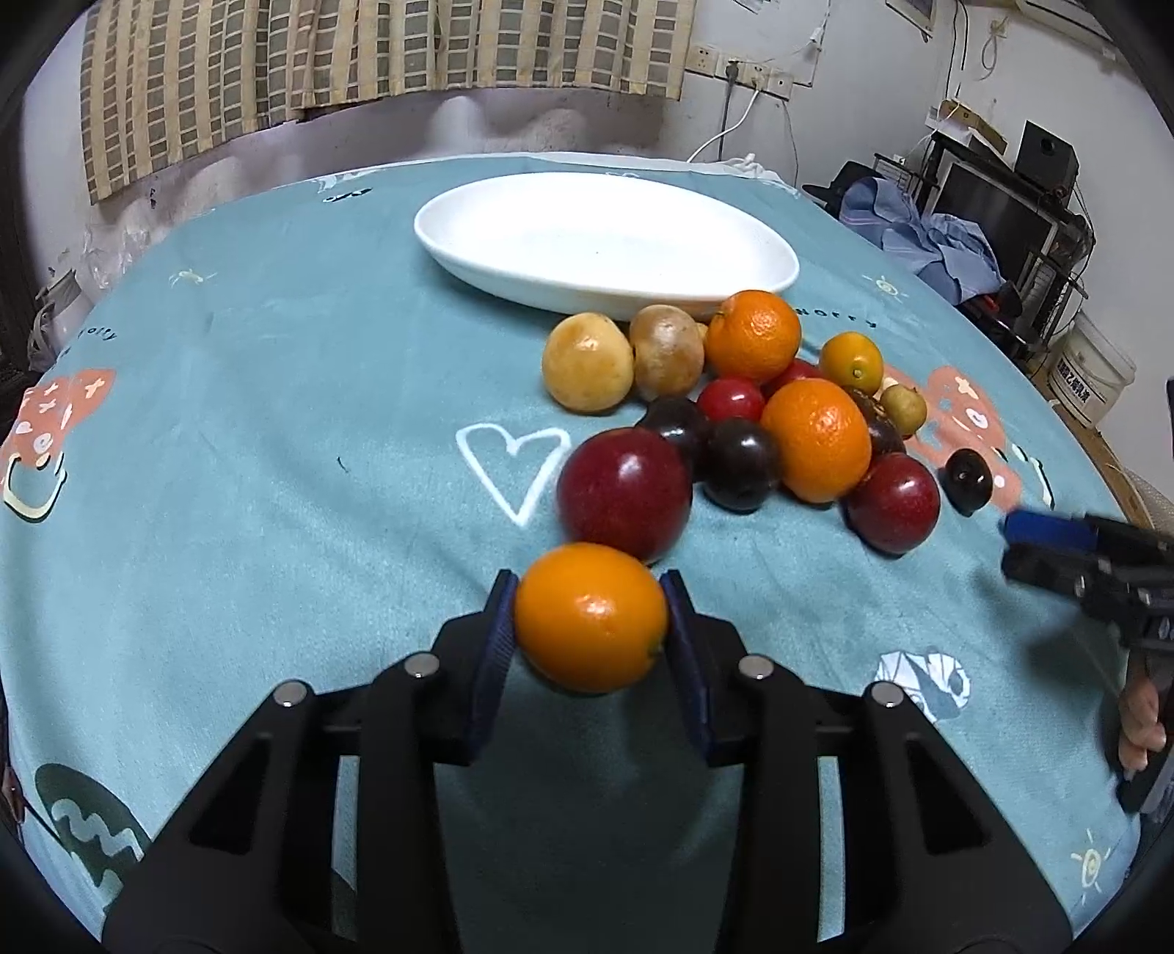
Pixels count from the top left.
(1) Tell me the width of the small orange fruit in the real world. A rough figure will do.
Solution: 4 centimetres
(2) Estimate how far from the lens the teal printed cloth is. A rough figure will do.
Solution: Roughly 17 centimetres.
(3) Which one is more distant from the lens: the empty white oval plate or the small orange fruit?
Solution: the empty white oval plate
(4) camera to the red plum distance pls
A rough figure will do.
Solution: Approximately 12 centimetres.
